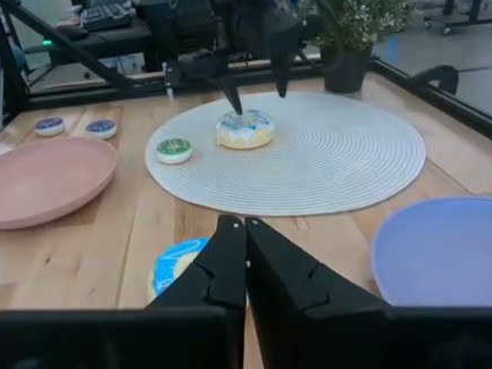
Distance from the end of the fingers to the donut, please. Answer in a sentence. From the fingertips, the distance to the donut comes to 40.0 cm.
